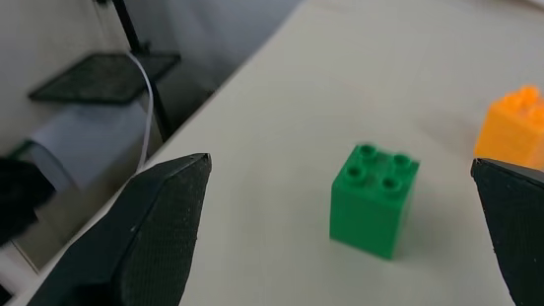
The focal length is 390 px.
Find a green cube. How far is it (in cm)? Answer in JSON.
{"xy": [373, 186], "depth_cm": 17.4}
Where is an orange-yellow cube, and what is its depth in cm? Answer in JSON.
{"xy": [524, 128], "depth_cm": 20.6}
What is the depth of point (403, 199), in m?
0.17
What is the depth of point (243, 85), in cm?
31.6
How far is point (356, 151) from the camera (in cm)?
19.3
